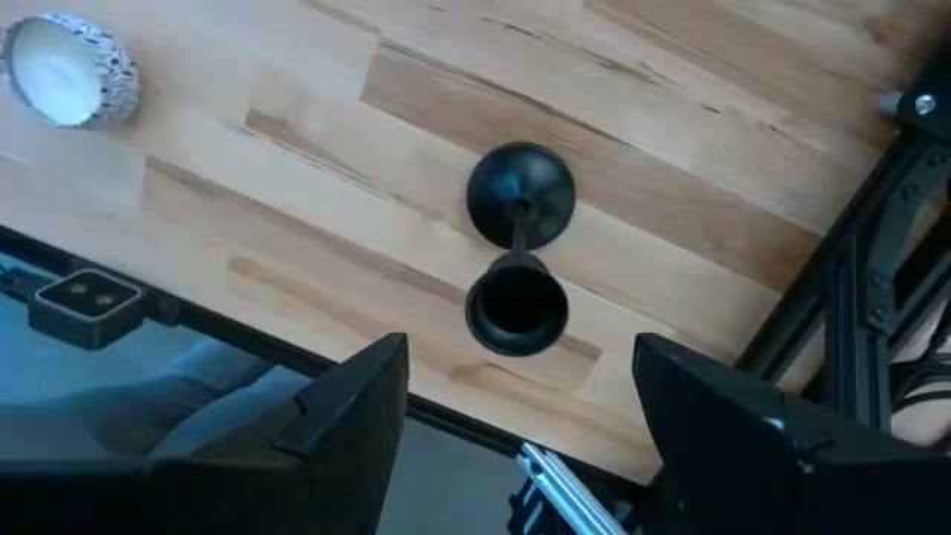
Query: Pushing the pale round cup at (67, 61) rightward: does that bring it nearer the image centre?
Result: yes
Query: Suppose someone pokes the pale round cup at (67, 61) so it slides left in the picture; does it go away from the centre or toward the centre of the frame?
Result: away from the centre
